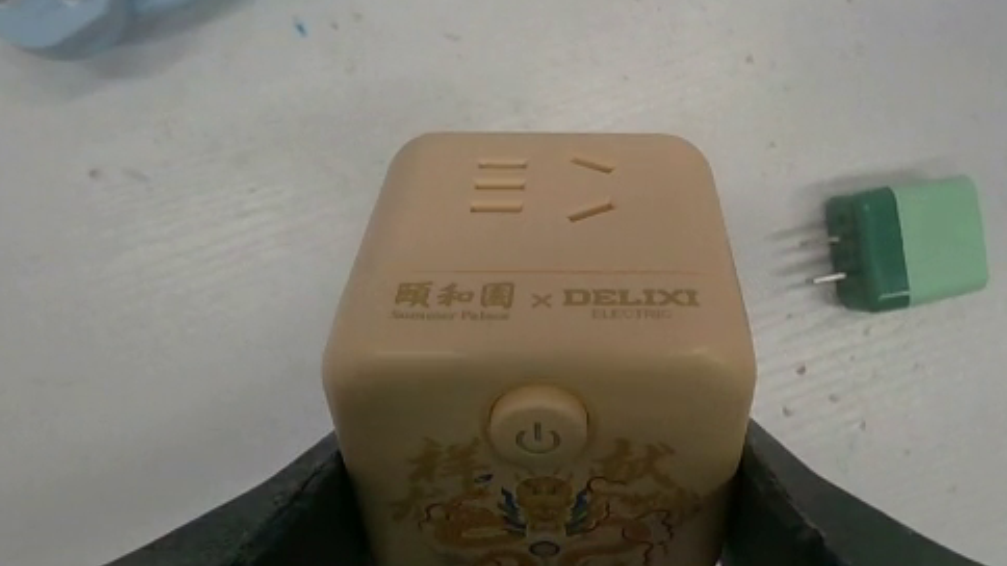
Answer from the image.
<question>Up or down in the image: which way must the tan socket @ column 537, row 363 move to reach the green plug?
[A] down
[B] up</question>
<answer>B</answer>
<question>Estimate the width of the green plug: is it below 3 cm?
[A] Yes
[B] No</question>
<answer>B</answer>
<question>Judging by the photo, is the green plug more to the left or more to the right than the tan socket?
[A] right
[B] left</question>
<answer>A</answer>
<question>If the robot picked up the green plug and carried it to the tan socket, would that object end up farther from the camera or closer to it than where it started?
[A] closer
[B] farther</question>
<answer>A</answer>
